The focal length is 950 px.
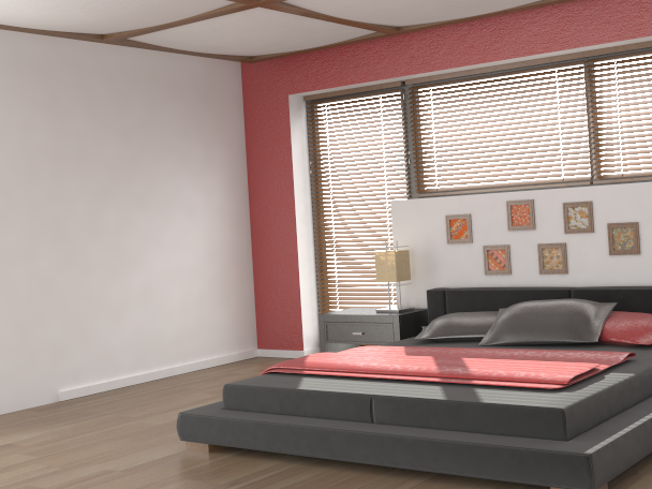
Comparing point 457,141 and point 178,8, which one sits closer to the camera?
point 178,8

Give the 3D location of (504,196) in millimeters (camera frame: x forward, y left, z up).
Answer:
(6298, -1196, 319)

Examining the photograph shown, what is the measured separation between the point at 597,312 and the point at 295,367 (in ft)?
5.68

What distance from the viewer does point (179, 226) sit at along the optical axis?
7322mm

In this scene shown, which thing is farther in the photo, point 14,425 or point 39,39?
point 39,39

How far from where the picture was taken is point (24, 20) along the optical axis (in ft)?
18.2

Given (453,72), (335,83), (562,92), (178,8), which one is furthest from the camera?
(335,83)

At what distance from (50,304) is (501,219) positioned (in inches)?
120

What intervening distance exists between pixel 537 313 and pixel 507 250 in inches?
38.9

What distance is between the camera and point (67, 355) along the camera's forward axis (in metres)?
6.53

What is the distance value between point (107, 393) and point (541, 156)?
3.38 metres

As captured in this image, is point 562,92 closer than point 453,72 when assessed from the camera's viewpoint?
Yes

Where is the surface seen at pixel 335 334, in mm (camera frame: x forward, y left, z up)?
(6725, -67, -627)

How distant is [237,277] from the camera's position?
25.5 ft

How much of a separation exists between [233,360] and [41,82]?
264 centimetres

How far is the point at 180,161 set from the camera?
7347 millimetres

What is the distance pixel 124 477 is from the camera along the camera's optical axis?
171 inches

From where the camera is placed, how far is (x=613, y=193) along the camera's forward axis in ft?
19.1

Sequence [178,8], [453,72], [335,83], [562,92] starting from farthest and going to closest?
1. [335,83]
2. [453,72]
3. [562,92]
4. [178,8]

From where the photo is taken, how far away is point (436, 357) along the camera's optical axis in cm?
482

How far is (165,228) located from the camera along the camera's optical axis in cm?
722

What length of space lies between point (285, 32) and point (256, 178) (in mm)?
1850

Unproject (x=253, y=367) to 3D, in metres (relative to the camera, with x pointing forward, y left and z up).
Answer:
(7.36, 0.55, -0.93)
